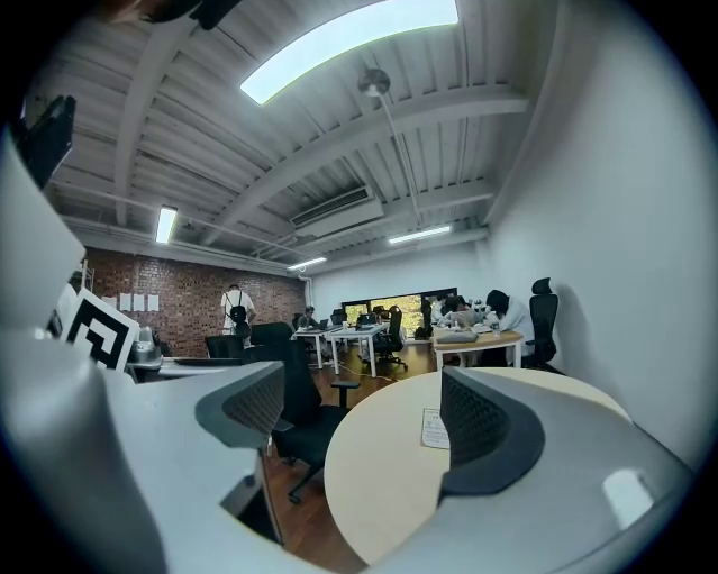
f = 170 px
> Which of these is closer to the viewer: the card stand at (x=435, y=429) or the spot at pixel (x=296, y=291)? Answer in a sentence.
The card stand at (x=435, y=429) is nearer the lens.
> At what distance from the camera does the spot at pixel (x=403, y=347) appear (m)? Answer in a sentence.
The depth is 3.99 m.
> In three-dimensional space, how far apart are the spot at pixel (x=363, y=310) and the spot at pixel (x=206, y=288) (m)? Tell me briefly.
Straight line: 4.02 m.
> How much distance separates the camera from the spot at pixel (x=301, y=353) (m)? Tell me briefly.
Around 1.24 m.
> How much further from the lens than the spot at pixel (x=206, y=288) is the spot at pixel (x=415, y=273) (m)? Tell me briefly.
1.30 m behind.
